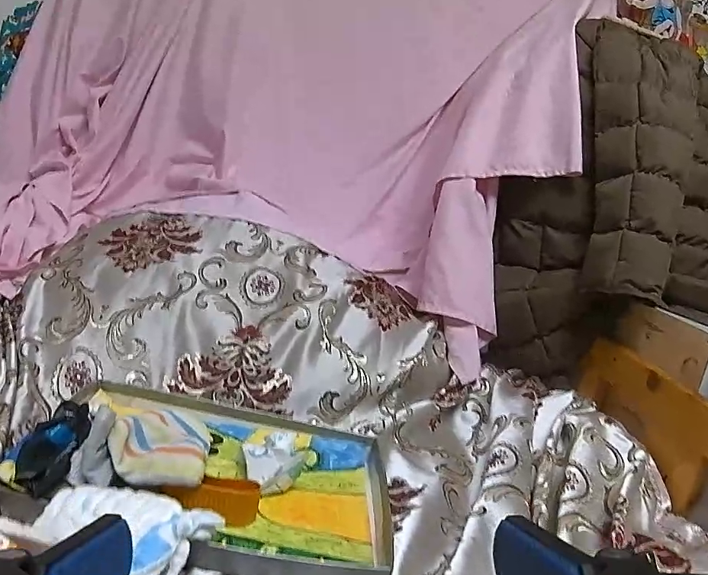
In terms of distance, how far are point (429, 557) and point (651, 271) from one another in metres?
0.472

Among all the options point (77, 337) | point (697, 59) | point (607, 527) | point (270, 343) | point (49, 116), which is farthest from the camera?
point (49, 116)

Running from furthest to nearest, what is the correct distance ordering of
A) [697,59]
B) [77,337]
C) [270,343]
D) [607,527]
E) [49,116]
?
1. [49,116]
2. [697,59]
3. [270,343]
4. [77,337]
5. [607,527]

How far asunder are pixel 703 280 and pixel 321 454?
2.046 feet

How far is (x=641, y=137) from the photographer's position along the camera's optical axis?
739 mm

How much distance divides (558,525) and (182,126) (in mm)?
1009

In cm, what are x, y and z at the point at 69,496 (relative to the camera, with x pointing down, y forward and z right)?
(15.4, 37.4, -21.8)

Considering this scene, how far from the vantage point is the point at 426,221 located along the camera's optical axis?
1079mm

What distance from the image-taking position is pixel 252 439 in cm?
60.9

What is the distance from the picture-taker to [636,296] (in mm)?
674

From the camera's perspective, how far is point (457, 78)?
1.132 m

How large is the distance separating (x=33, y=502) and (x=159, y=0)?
1073 mm

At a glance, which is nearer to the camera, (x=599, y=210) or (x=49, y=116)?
(x=599, y=210)

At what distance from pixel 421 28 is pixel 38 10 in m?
0.853

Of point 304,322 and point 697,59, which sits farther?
point 697,59

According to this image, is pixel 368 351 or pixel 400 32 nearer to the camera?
pixel 368 351

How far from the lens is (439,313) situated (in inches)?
34.17

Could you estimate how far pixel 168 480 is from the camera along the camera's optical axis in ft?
1.435

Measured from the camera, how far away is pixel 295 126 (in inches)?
43.92

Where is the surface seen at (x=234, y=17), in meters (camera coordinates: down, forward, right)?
(-0.575, 1.078, -0.235)

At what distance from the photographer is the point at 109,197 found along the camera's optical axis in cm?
105.6

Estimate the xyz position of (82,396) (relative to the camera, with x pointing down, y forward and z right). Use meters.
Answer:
(0.116, 0.583, -0.307)

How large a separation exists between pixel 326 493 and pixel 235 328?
10.53 inches
